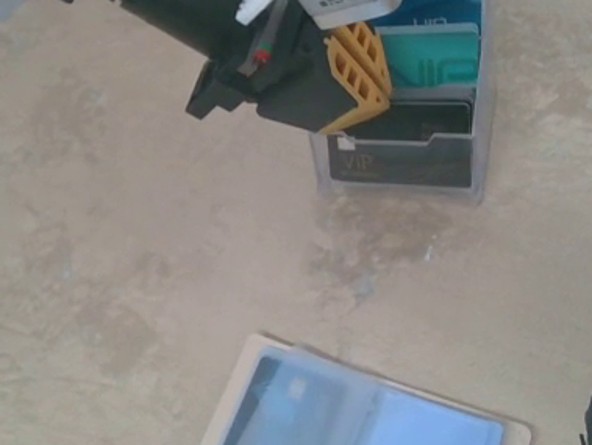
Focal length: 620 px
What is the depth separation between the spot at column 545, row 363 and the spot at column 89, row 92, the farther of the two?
Close to 232 millimeters.
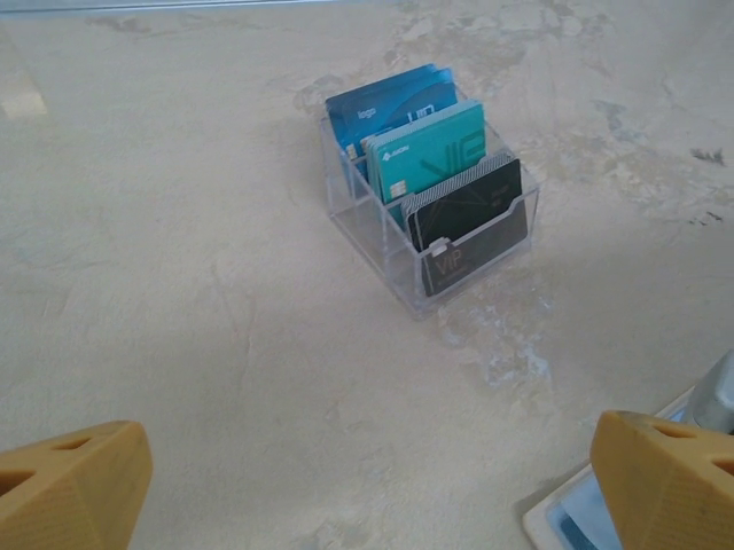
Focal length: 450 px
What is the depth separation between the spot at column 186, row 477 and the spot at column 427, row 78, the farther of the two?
Close to 71 millimeters.
